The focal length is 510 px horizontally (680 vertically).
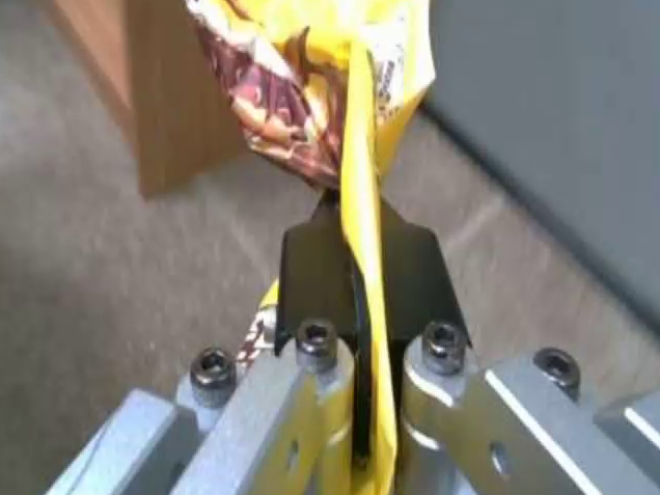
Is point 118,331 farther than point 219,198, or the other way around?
point 219,198

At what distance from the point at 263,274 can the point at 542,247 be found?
27.0 cm

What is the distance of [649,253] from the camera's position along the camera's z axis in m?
0.45

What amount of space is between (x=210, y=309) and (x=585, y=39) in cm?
35.0

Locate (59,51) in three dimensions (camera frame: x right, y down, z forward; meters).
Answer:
(-0.298, -0.163, 0.537)

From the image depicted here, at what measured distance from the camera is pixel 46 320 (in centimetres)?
36.4

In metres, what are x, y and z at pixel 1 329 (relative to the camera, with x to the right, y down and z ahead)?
(-0.236, 0.044, 0.354)

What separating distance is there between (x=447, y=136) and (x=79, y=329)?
1.310 ft

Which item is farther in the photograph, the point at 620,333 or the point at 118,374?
the point at 620,333

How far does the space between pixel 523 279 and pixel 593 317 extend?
0.06 meters

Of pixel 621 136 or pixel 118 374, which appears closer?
pixel 118 374

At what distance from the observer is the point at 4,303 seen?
1.199ft

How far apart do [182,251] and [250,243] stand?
0.06 metres

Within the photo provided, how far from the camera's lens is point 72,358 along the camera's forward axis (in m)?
0.35

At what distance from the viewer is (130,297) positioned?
387mm

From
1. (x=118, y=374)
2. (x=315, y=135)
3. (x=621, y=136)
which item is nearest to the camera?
(x=315, y=135)

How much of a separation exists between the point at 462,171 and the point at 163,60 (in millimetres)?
314

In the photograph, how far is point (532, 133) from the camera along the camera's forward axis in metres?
0.49

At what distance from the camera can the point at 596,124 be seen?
443mm

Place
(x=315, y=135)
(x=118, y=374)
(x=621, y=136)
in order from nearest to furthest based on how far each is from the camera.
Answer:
(x=315, y=135), (x=118, y=374), (x=621, y=136)

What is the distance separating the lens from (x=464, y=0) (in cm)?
50.4

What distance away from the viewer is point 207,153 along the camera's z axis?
0.46 meters

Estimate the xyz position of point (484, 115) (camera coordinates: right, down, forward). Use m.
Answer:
(0.160, -0.104, 0.531)
